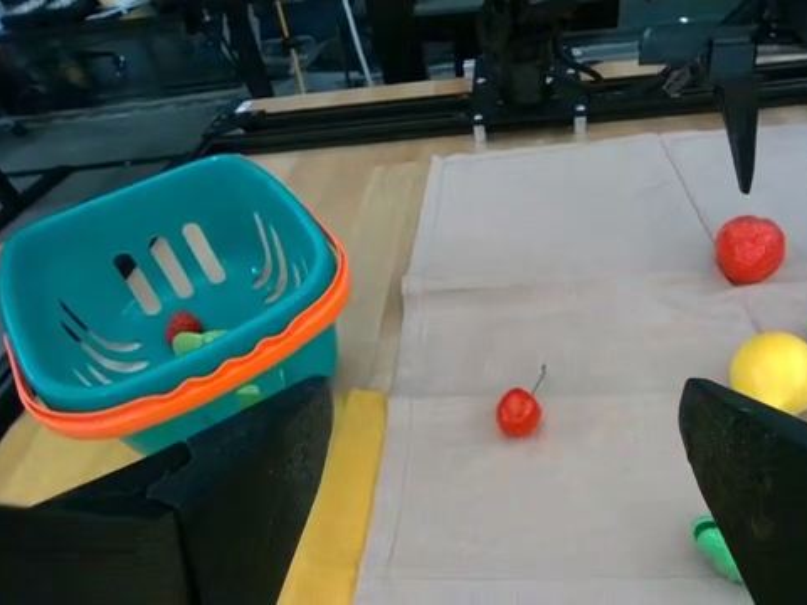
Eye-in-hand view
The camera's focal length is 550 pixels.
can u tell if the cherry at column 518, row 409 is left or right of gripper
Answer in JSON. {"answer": "right"}
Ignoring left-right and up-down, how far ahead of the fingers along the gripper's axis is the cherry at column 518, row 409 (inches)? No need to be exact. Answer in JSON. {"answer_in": 6}
